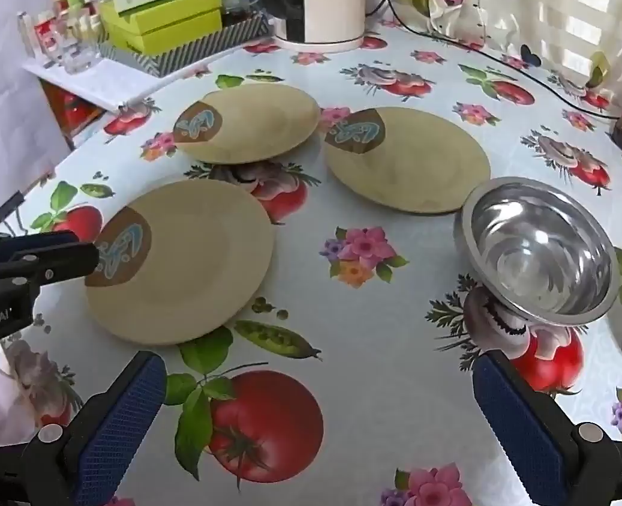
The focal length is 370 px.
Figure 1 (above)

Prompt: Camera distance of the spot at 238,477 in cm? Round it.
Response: 17

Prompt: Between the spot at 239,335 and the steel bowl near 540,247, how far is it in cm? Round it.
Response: 24

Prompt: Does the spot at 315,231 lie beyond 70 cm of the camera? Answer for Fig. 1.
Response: Nope

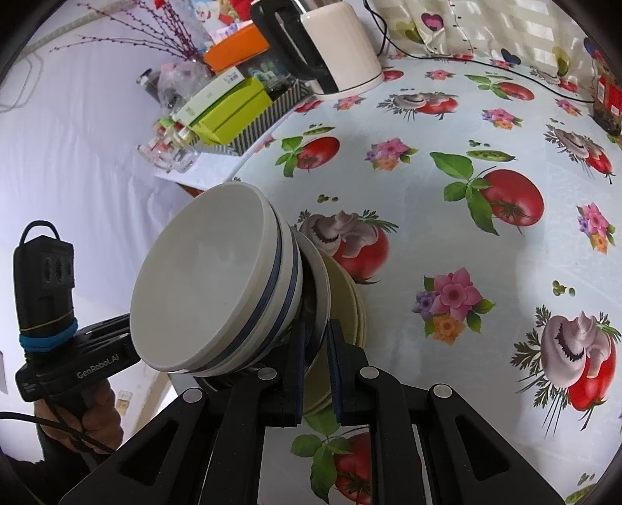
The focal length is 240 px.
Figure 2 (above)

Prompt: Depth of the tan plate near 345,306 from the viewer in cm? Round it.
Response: 16

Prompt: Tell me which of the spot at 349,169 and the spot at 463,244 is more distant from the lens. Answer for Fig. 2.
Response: spot at 349,169

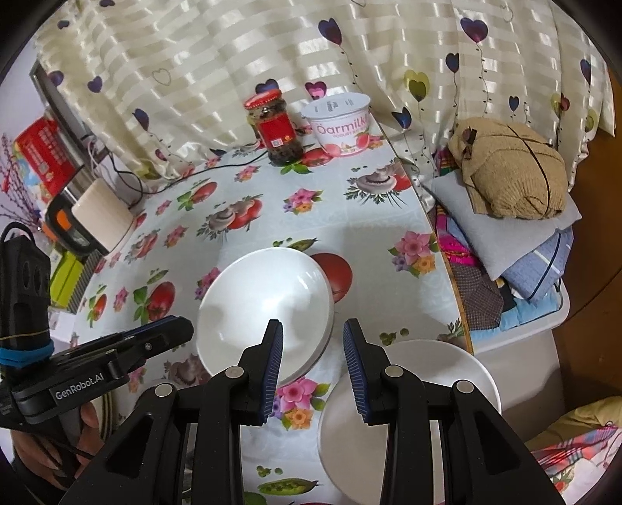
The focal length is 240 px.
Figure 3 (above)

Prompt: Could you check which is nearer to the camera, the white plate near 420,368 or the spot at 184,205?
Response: white plate near 420,368

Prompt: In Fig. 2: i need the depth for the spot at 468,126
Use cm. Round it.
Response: 20

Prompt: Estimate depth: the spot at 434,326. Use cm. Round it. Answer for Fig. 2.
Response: 15

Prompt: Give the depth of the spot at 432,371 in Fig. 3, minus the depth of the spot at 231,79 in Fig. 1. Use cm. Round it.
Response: -32

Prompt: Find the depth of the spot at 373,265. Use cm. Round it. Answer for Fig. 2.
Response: 19

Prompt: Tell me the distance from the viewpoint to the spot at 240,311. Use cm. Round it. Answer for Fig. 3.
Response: 19

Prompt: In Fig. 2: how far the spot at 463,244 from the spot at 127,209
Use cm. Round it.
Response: 114

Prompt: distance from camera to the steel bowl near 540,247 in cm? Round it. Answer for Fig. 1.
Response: 25

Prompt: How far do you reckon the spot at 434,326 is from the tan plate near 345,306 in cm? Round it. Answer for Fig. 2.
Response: 7

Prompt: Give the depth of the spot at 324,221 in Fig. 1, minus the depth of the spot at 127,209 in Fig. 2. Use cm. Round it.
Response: -52

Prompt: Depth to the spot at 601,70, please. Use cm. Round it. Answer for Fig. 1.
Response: 40

